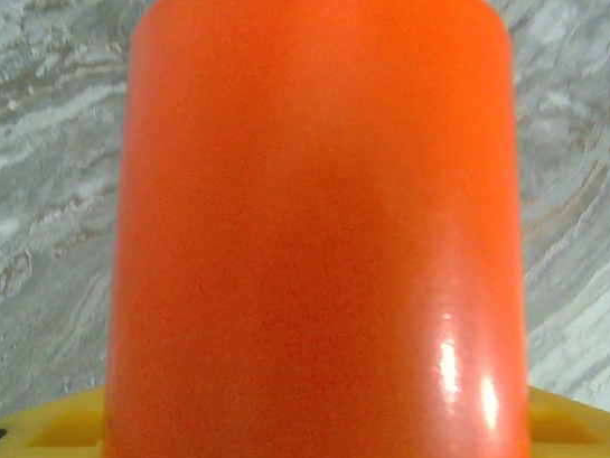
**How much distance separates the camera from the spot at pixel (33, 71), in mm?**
Looks like 238 mm.

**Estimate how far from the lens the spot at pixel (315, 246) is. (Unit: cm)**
I'd estimate 4.7 cm.

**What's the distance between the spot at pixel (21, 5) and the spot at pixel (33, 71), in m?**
Best guess: 0.051 m.

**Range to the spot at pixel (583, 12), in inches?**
About 7.0 in from the camera.

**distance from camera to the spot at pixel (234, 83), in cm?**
That's 4.9 cm.

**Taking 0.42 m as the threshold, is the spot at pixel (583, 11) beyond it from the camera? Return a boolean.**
False

